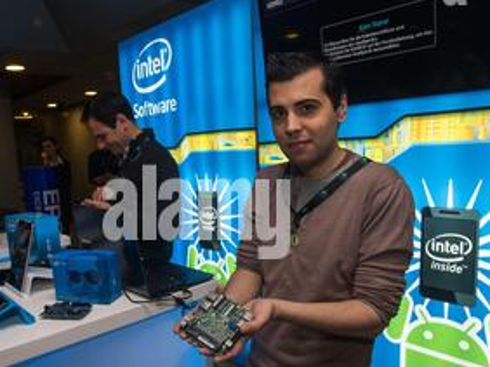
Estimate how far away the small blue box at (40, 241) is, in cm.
177.1
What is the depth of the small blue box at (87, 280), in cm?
148.4
